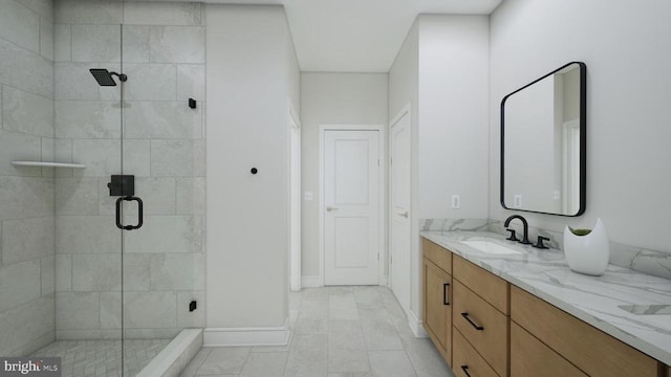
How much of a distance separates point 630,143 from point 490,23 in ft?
5.31

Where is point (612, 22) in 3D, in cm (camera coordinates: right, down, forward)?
(133, -79, 133)

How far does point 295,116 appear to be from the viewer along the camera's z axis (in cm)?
300

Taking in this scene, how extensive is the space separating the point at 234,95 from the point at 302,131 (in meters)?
1.33

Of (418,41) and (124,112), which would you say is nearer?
(124,112)

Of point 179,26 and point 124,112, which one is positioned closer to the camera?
point 124,112

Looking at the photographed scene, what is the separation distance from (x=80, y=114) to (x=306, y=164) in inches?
88.4

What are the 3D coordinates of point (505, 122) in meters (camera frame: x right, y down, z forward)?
(1.29, -0.50, 2.11)

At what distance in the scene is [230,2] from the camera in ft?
7.28

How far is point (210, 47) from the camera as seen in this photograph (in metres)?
2.24

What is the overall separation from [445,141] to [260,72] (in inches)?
63.5

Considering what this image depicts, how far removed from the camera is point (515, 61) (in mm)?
2037

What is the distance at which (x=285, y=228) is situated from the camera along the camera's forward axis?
2299mm

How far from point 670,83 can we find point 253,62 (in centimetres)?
238

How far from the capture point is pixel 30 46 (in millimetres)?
1363

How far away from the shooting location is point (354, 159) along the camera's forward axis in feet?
11.7

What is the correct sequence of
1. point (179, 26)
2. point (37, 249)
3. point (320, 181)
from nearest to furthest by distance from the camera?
point (37, 249), point (179, 26), point (320, 181)

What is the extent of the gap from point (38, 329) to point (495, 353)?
2.25 meters

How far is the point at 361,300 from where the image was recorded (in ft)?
10.3

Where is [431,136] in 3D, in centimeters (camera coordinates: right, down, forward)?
(79, -43, 231)

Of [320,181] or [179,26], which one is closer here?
[179,26]

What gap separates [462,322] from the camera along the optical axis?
1.62 metres

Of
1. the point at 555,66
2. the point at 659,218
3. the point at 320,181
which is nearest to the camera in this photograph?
the point at 659,218
